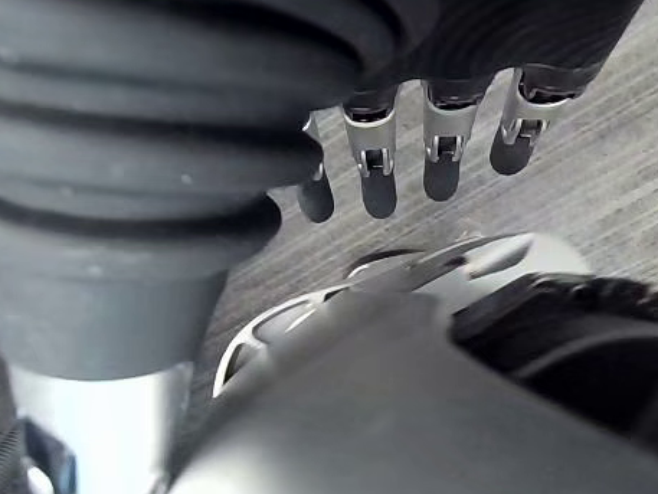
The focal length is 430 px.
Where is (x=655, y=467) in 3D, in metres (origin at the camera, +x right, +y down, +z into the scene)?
(0.054, 0.036, 0.067)

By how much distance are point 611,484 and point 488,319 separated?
0.059m

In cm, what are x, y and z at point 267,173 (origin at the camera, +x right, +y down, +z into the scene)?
(-0.9, -1.1, 6.8)

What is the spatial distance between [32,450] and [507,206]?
565 mm

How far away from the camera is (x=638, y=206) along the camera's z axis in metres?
0.519

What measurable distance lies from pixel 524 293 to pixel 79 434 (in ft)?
0.388

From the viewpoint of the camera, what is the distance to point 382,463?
7.6 centimetres

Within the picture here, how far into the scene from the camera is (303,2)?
2.12 inches

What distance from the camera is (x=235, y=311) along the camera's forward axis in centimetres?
73.1

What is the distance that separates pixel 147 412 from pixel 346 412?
0.129ft

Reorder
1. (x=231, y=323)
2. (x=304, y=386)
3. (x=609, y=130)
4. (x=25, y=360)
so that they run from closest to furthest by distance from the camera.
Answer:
(x=25, y=360) < (x=304, y=386) < (x=609, y=130) < (x=231, y=323)

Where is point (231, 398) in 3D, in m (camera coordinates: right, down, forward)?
(-0.024, 0.038, 0.107)

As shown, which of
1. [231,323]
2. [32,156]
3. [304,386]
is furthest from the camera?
[231,323]

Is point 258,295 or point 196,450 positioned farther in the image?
point 258,295

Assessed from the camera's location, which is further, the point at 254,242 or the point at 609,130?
the point at 609,130

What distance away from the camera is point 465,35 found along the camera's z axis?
100 millimetres

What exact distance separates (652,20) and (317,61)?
0.633 metres

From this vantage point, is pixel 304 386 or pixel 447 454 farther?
pixel 304 386

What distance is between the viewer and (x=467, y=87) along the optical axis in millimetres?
142

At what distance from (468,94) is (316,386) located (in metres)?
0.111

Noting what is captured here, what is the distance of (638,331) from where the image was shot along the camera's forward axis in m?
0.109

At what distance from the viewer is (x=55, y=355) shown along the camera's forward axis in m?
0.072

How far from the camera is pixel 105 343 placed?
72 mm
